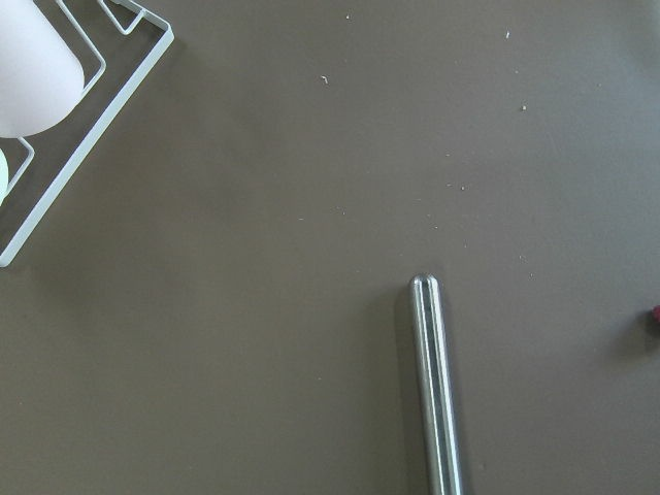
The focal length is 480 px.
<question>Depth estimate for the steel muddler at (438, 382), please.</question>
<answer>The camera sees the steel muddler at (438, 382) at a depth of 35.9 cm.</answer>
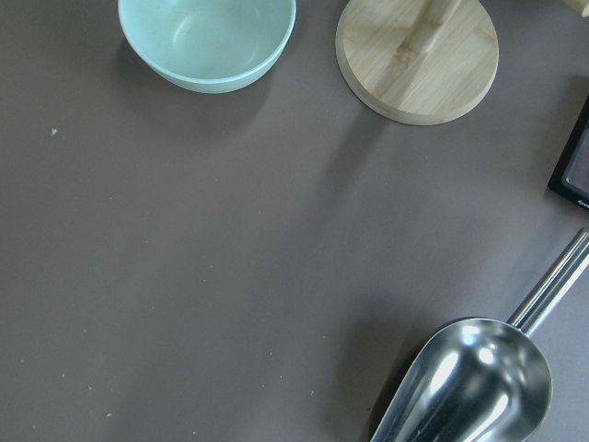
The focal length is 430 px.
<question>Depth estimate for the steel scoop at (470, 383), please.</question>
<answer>The camera sees the steel scoop at (470, 383) at a depth of 32.2 cm.</answer>
